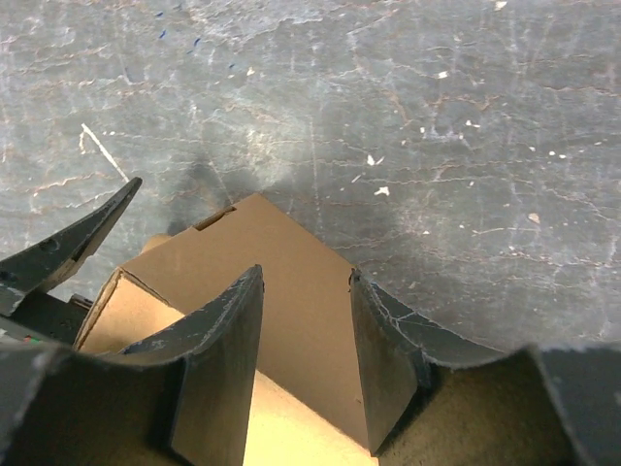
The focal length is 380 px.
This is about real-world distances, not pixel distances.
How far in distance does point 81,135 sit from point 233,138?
0.135 metres

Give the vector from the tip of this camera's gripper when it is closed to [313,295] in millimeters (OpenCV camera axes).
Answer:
(4, 21, 83)

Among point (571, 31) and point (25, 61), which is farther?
point (25, 61)

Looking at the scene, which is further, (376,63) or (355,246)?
(355,246)

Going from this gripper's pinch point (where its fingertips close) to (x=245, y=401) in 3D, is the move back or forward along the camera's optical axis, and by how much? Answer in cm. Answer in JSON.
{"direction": "back", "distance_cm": 4.4}

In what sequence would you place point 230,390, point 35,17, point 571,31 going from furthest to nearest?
point 35,17 → point 571,31 → point 230,390

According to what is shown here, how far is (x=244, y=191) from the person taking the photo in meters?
0.307

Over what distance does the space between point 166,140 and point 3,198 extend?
18.0cm

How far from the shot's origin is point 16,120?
0.325m

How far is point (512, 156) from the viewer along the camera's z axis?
0.872ft

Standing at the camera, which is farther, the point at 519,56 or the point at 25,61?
the point at 25,61

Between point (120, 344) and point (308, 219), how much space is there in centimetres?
17.2

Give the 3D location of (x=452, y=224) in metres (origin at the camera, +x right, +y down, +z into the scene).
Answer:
(0.108, -0.007, 0.286)

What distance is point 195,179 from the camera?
311 millimetres

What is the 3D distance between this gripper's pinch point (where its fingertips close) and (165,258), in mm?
73

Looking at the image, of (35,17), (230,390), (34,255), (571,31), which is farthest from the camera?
(35,17)

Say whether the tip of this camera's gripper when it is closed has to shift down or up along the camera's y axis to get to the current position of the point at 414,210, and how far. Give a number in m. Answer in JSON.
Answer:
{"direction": "up", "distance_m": 0.035}

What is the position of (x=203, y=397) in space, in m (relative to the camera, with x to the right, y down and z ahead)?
(-0.018, 0.028, 0.064)

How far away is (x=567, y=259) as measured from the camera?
0.917 ft

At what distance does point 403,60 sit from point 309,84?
0.068 m

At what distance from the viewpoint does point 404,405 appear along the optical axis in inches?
2.56

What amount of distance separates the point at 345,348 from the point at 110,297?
4.75 inches

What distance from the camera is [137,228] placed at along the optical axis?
13.16 inches

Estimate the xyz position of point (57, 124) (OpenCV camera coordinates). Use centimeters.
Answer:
(-21.5, -9.3, 31.9)

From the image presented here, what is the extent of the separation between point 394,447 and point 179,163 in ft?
0.925

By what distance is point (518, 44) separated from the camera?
246mm

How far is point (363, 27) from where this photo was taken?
0.849 ft
